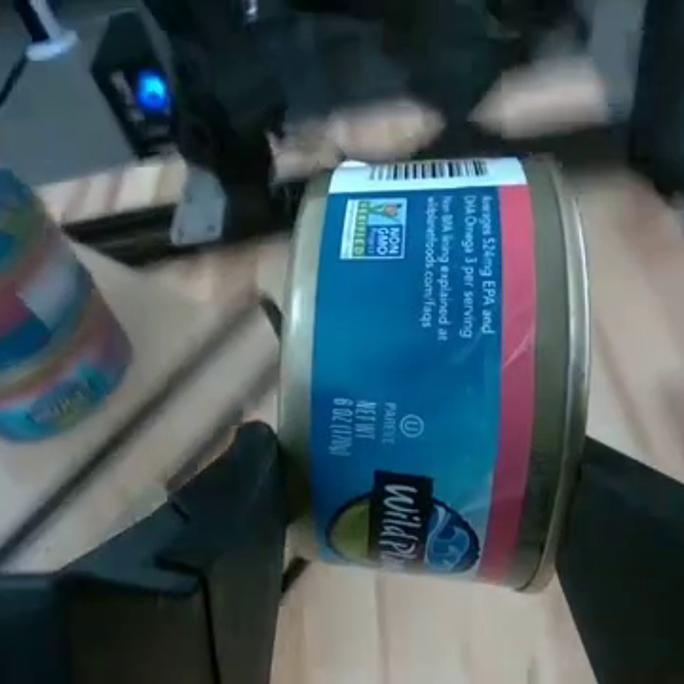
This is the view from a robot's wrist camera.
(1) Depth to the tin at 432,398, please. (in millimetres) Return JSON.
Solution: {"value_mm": 86}
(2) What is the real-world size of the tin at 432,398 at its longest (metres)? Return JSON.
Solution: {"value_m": 0.067}
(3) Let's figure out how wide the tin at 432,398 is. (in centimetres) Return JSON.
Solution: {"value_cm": 4.4}
